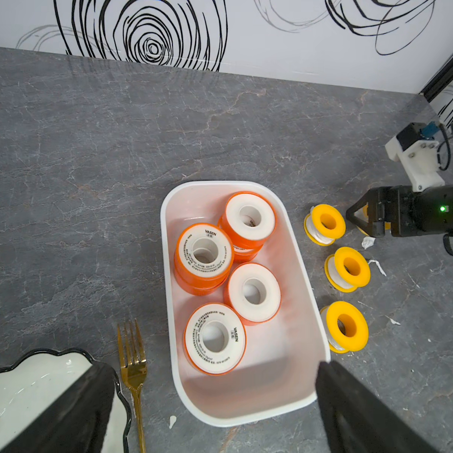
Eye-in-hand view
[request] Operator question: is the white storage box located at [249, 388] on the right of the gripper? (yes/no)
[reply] yes
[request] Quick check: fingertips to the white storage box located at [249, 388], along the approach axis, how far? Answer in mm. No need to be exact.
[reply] 119 mm
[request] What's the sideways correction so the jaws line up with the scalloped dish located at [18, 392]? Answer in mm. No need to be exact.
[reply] 184 mm to the left
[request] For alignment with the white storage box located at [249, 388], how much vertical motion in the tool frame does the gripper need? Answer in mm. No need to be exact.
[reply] 196 mm down
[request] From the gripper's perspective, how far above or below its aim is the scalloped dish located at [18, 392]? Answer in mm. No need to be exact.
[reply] 148 mm down
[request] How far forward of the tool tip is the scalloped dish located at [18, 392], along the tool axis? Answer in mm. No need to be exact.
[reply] 86 mm
